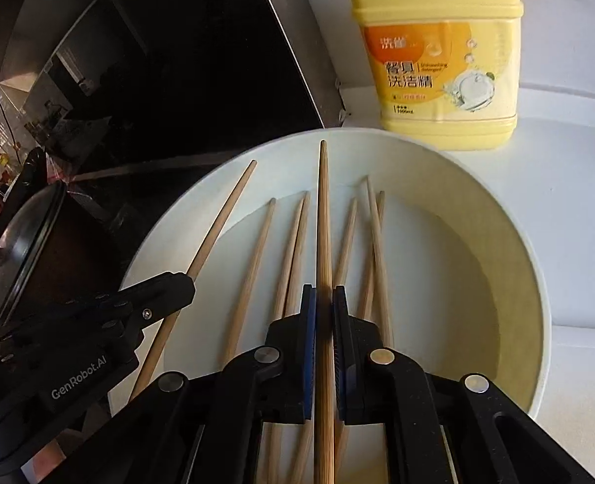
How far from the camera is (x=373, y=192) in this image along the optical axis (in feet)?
0.786

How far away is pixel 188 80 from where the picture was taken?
30.4 cm

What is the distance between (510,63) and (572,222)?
14.4cm

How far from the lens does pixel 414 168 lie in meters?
0.200

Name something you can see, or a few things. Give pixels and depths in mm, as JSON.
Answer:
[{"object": "white bowl", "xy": [477, 219], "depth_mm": 166}]

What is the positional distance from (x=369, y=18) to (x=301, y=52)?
0.305 feet

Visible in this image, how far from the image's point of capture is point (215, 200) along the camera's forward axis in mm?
266

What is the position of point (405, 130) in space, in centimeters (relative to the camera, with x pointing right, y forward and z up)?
(10.2, 26.3, 10.7)

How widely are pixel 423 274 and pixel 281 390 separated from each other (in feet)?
0.505

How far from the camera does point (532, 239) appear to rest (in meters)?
0.190

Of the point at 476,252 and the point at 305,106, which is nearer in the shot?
the point at 476,252

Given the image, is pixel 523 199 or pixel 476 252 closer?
pixel 476 252

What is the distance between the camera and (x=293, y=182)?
0.268m

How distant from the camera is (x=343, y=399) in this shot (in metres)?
0.068

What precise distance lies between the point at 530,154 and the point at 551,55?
0.120 m

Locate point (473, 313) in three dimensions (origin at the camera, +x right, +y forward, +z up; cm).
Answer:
(11.2, 16.7, -4.7)

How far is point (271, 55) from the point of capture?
0.813 ft

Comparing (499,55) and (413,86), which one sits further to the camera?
(413,86)
